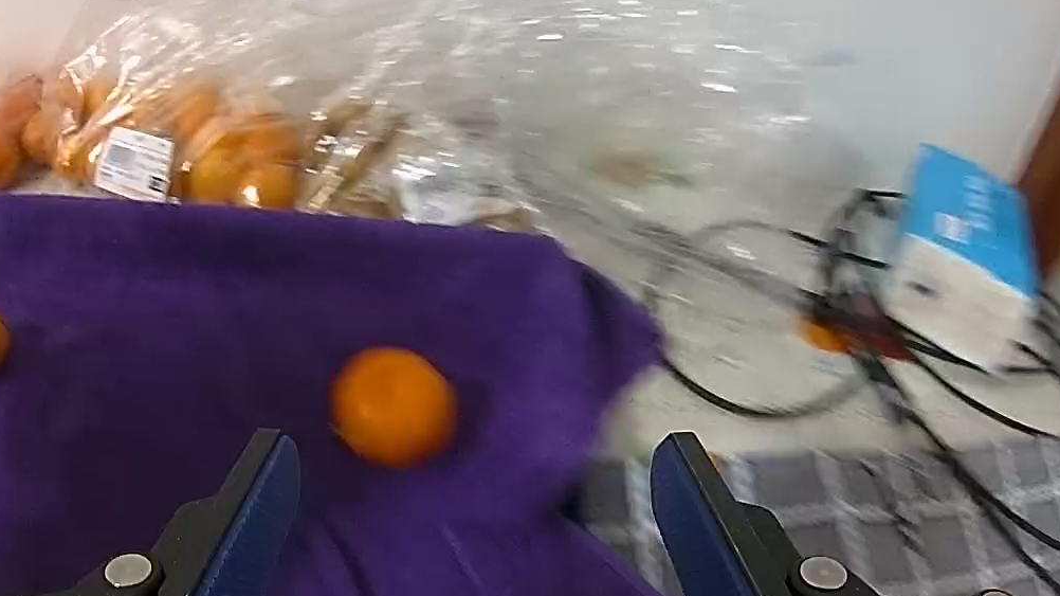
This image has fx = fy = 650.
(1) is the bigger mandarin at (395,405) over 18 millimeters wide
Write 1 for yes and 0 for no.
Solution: 1
